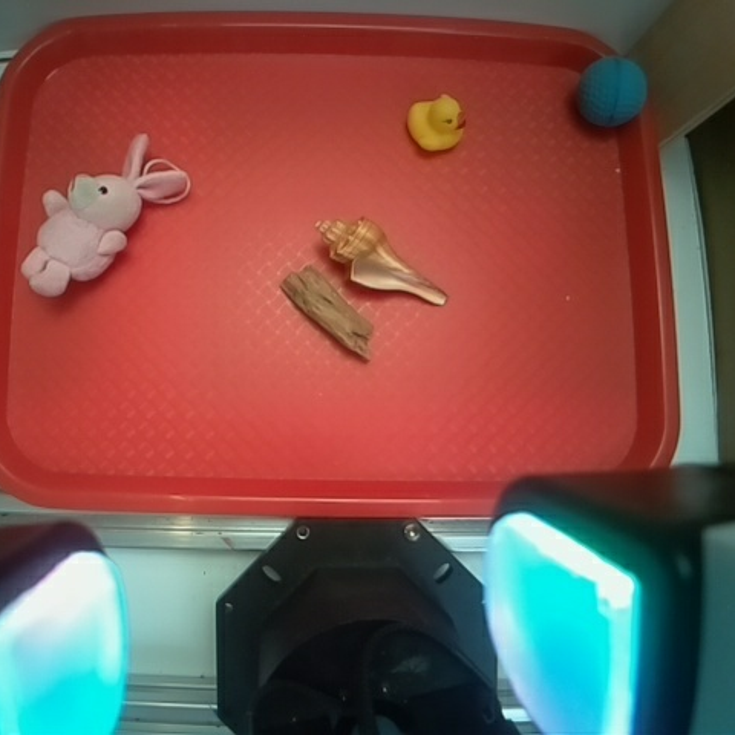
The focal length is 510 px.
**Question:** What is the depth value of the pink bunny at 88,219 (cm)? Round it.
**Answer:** Around 27 cm.

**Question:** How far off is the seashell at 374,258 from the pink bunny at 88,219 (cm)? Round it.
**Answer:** About 15 cm.

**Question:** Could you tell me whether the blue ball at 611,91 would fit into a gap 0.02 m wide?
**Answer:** No

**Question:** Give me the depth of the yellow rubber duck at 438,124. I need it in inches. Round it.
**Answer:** 11 in.

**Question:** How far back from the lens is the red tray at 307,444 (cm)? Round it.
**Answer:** Approximately 29 cm.

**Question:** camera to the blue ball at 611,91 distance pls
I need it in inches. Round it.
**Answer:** It's roughly 11 in from the lens.

